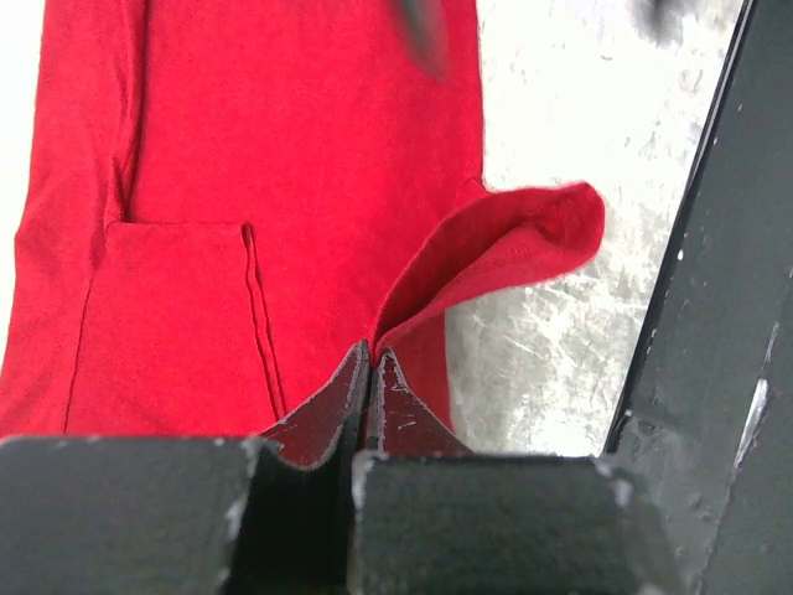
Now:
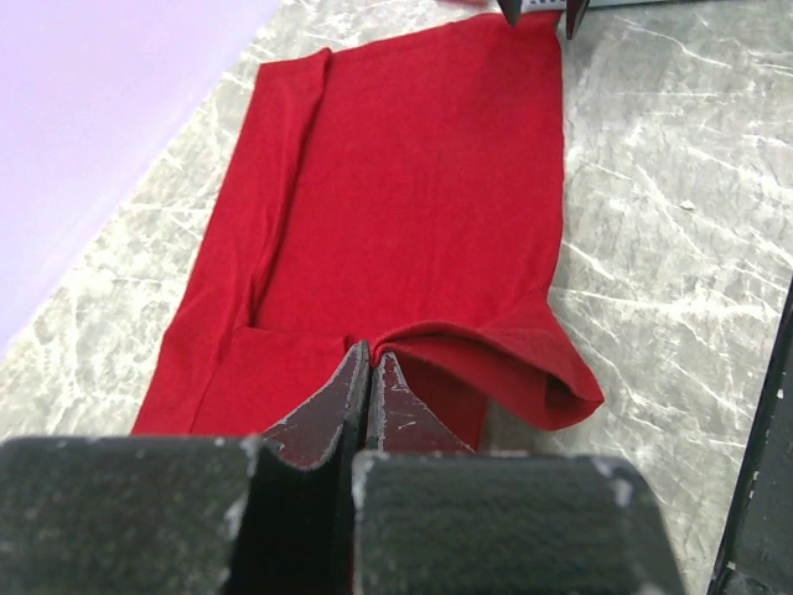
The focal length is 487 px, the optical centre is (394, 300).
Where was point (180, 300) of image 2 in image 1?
[26, 193]
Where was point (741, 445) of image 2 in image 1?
[643, 307]
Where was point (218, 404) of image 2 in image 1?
[105, 315]
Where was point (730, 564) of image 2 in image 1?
[627, 412]
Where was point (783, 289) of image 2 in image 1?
[692, 147]
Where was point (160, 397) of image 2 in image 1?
[30, 313]
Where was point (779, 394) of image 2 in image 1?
[680, 256]
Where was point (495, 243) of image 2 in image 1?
[401, 104]
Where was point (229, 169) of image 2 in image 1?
[50, 5]
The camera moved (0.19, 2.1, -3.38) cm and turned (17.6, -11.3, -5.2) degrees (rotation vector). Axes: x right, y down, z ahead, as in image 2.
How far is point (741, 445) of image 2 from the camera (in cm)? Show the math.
Match in image 1: (643, 307)
Lens distortion: small
Corrected for the turn = (643, 307) rotated by (-17.6, 11.3, 5.2) degrees = (794, 508)
Disparity in y = 508 − 445 = 63 px
Pixels from centre = 508 − 300 = 208 px
Depth = (focal length × move down − pixels from centre × move ahead) ÷ disparity = (487 × 2.1 − 208 × (-3.38)) ÷ 63 = (1022.7 − (-703.04)) ÷ 63 = 1725.74 ÷ 63 = 27.4 cm
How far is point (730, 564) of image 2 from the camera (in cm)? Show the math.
Match in image 1: (627, 412)
Lens distortion: small
Corrected for the turn = (627, 412) rotated by (-17.6, 11.3, 5.2) degrees = (786, 652)
Disparity in y = 652 − 564 = 88 px
Pixels from centre = 652 − 300 = 352 px
Depth = (focal length × move down − pixels from centre × move ahead) ÷ disparity = (487 × 2.1 − 352 × (-3.38)) ÷ 88 = (1022.7 − (-1189.76)) ÷ 88 = 2212.46 ÷ 88 = 25.1 cm
